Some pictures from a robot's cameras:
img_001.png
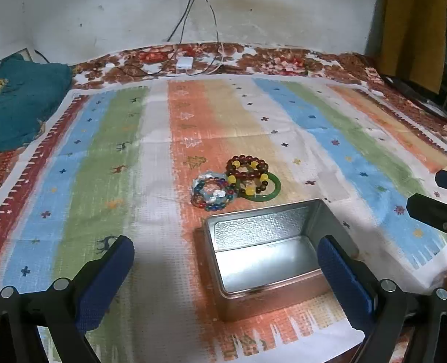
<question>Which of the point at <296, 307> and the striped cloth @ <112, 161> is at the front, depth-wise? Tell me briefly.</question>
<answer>I'd say the point at <296, 307>.</answer>
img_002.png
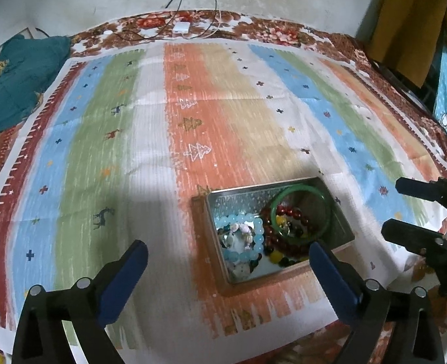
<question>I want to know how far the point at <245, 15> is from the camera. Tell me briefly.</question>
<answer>Depth: 78.1 cm.</answer>
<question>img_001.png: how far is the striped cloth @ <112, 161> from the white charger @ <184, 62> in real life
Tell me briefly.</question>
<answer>approx 69.6 cm</answer>
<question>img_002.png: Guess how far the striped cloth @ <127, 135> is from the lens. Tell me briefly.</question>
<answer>Somewhere near 31.6 cm.</answer>
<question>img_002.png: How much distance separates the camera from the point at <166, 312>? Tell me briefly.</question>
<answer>Somewhere near 17.2 cm.</answer>
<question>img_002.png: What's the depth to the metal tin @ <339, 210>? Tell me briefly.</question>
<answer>19.4 cm.</answer>
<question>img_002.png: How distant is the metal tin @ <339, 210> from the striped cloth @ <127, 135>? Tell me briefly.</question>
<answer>They're about 33.9 cm apart.</answer>
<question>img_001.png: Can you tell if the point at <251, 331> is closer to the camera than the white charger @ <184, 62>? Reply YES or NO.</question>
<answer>YES</answer>
